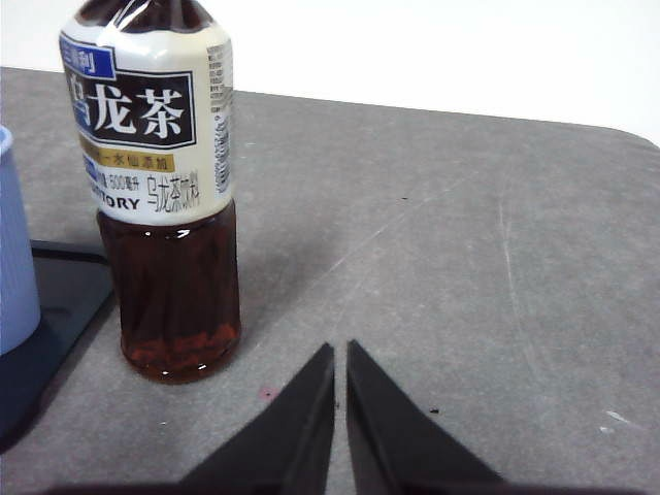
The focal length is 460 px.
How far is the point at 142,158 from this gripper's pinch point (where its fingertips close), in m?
0.111

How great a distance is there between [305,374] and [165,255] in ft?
0.409

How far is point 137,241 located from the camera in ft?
0.648

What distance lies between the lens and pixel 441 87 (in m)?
0.681

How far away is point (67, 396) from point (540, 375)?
0.259 m

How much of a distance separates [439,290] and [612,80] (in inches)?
21.16

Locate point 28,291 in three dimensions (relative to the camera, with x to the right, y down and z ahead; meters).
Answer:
(-0.165, 0.024, 0.249)

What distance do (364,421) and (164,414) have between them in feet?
0.572

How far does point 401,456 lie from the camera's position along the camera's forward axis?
72 mm

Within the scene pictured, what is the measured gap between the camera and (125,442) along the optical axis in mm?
215

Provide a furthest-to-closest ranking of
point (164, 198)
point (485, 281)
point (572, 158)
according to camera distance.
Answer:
point (572, 158) → point (485, 281) → point (164, 198)

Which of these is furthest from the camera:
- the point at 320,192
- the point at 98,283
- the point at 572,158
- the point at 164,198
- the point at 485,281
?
the point at 572,158

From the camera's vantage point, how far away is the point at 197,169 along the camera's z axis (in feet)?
0.612

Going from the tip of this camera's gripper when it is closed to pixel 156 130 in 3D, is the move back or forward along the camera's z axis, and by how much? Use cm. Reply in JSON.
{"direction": "forward", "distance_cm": 4.8}

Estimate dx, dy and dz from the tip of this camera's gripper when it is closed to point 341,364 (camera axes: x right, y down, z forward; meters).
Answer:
(0.001, 0.039, 0.147)

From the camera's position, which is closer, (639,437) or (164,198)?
(164,198)

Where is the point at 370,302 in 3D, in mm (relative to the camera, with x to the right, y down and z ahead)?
(22, 39, 317)

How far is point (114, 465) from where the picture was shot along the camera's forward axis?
0.206 metres

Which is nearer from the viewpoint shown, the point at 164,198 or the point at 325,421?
the point at 325,421

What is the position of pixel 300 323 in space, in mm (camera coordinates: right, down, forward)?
(-24, 49, 294)

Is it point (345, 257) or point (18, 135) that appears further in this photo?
point (18, 135)

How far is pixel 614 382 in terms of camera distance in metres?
0.280

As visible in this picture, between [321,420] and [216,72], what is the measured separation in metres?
0.136

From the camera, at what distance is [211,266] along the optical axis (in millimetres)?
219

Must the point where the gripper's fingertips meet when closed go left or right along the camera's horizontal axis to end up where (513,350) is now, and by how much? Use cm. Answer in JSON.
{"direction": "right", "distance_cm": 10.9}

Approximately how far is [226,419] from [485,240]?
0.867 feet

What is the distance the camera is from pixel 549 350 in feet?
0.973
